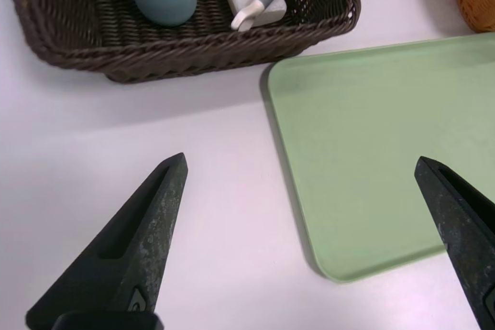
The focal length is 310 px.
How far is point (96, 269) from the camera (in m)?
0.071
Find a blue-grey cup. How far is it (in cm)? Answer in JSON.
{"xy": [163, 17], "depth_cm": 33.4}
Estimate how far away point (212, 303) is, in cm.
30.8
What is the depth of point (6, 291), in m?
0.282
